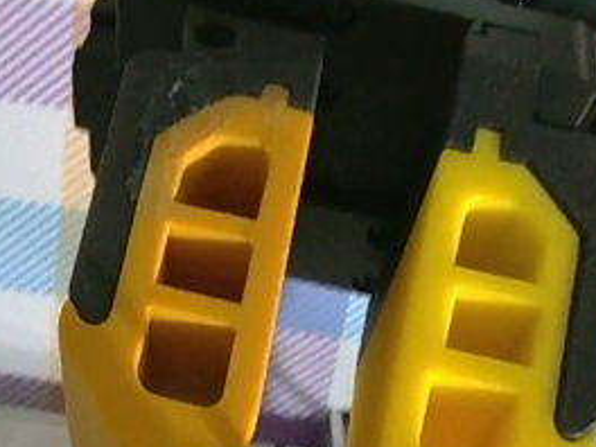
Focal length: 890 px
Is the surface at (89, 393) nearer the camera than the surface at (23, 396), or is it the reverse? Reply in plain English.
Weighing the surface at (89, 393) against the surface at (23, 396) for camera distance, the nearer is the surface at (89, 393).
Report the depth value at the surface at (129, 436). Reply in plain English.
The camera depth at the surface at (129, 436) is 0.100 metres.
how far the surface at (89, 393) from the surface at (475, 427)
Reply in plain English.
The actual distance between the surface at (89, 393) and the surface at (475, 427) is close to 0.046 metres.
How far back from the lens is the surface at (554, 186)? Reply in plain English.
From where the picture was taken, the surface at (554, 186) is about 0.115 metres away.
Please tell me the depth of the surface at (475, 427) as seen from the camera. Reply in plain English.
The surface at (475, 427) appears at a camera distance of 0.109 metres.
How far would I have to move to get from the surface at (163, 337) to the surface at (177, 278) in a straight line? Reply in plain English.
The distance from the surface at (163, 337) to the surface at (177, 278) is 0.009 metres.
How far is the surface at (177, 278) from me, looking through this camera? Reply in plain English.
The surface at (177, 278) has a depth from the camera of 0.112 metres.
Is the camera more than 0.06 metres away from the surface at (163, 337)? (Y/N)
Y
